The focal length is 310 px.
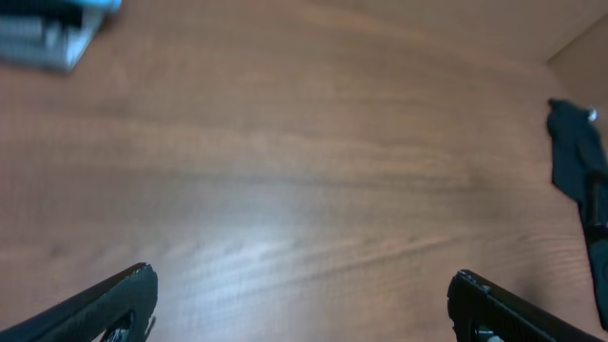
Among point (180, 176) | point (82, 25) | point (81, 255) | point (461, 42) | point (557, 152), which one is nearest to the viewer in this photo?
point (81, 255)

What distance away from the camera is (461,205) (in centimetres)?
52.1

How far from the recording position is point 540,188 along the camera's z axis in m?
0.623

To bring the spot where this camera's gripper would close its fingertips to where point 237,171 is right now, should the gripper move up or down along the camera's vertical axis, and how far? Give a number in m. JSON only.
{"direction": "up", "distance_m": 0.034}

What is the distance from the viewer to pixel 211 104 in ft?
1.452

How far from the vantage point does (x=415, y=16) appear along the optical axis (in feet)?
2.444

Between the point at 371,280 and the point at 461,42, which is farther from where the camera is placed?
the point at 461,42

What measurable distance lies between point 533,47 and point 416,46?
1.435 ft

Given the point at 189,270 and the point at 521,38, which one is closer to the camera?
the point at 189,270

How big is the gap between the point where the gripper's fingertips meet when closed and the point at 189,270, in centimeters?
27.7

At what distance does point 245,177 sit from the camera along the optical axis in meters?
0.408

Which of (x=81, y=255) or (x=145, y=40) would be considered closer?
(x=81, y=255)

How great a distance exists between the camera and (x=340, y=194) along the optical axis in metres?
0.447

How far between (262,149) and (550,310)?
512 millimetres

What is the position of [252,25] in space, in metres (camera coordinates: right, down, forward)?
(-0.095, -0.265, 0.555)

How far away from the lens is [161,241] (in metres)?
0.336

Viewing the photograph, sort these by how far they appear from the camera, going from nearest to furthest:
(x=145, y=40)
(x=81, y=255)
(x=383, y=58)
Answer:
(x=81, y=255), (x=145, y=40), (x=383, y=58)

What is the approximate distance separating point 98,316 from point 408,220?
44.8cm

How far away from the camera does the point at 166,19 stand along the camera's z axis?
0.490 meters

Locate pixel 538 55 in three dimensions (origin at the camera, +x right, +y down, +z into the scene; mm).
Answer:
(699, -348, 915)

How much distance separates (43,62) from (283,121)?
306mm

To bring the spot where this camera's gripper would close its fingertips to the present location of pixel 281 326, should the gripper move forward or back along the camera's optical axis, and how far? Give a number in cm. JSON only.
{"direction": "forward", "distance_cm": 24.2}

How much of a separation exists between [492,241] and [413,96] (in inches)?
12.05

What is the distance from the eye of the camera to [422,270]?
0.435 metres

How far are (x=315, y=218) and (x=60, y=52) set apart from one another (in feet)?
1.244

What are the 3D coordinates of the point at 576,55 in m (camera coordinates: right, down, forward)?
(0.781, -0.334, 0.879)

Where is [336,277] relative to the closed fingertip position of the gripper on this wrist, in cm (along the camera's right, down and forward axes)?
(4.1, 9.9, 29.0)
